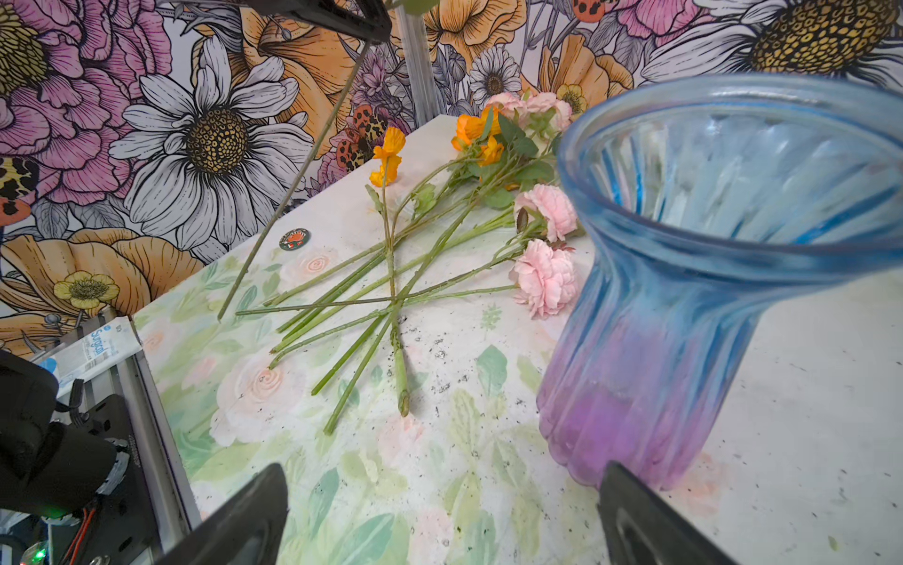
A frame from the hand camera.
### Does a tool sliding straight from the stem at 334,418 to the vase at 732,181 move toward the image's left edge?
A. yes B. no
B.

### Which side of the stem at 334,418 is the midpoint between the stem at 334,418 and the vase at 732,181, left or right?
A. left B. right
B.

### If pixels are streamed from the bottom row upward, does the stem at 334,418 arrive before the vase at 732,181?
A. yes B. no
A.

